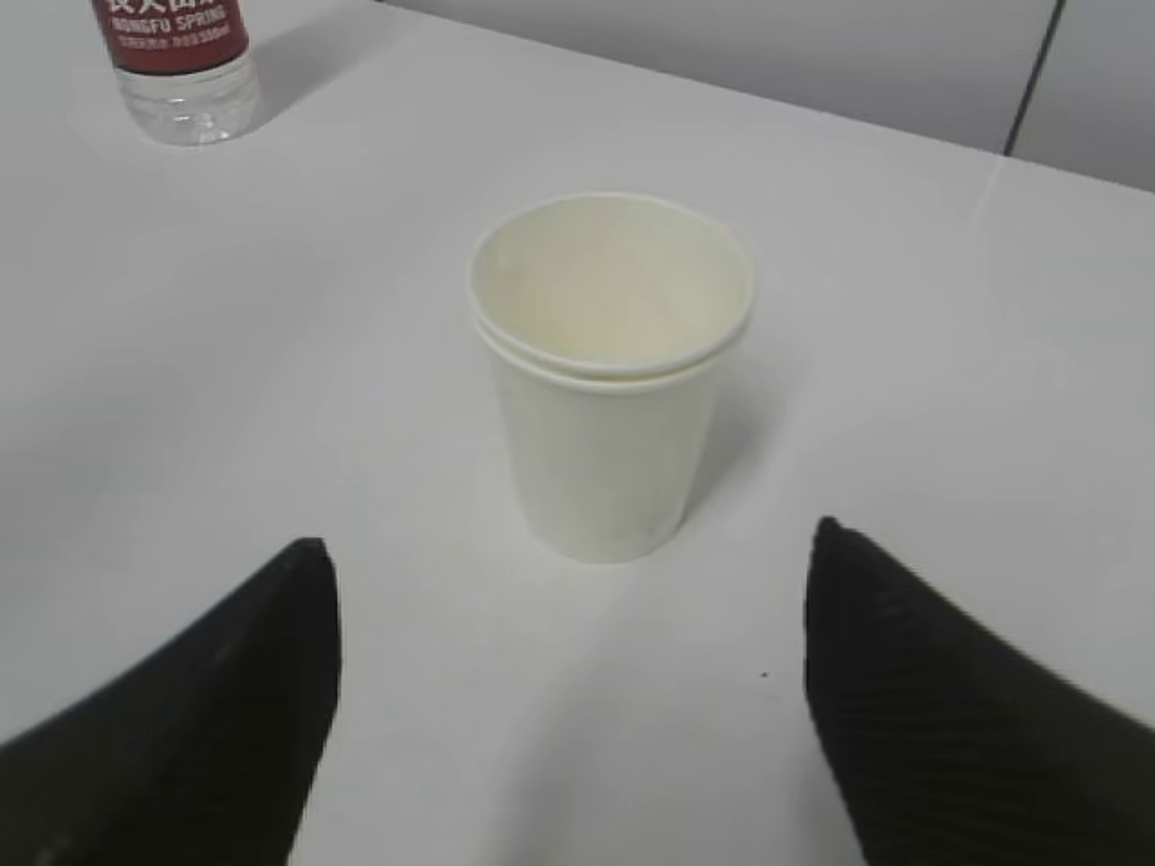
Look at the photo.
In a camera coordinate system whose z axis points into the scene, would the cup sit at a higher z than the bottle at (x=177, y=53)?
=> no
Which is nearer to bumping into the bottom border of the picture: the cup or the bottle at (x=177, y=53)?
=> the cup
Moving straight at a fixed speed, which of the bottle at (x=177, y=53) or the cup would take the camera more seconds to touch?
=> the bottle
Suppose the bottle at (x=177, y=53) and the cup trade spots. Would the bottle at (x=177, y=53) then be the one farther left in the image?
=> no
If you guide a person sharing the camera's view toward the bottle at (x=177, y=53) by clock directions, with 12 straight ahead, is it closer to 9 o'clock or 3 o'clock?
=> 9 o'clock
